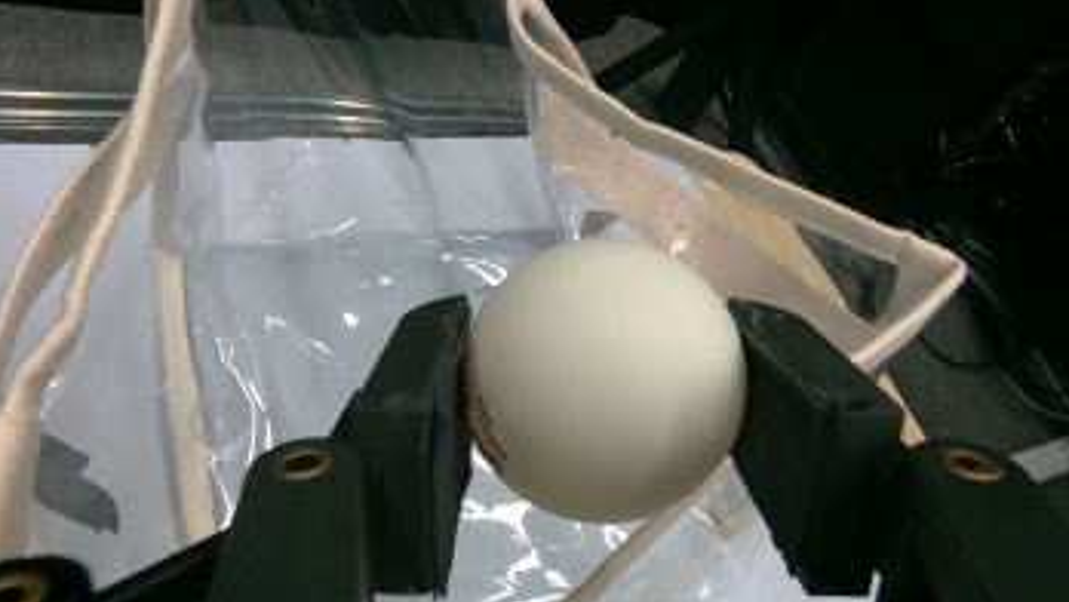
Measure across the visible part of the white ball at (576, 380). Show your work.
Actual size: about 3.7 cm
Endpoints: (468, 380), (744, 380)
Apparent size = 744 - 468 = 276 px
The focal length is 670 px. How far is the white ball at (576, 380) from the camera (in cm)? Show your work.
Depth = focal length * actual size / apparent size = 670 * 3.7 / 276 = 9.0 cm
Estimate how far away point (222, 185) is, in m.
0.346
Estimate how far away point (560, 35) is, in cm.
25.3
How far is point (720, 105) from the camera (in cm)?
155.2
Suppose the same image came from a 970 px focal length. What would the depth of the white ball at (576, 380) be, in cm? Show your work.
Depth = focal length * actual size / apparent size = 970 * 3.7 / 276 = 13.0 cm
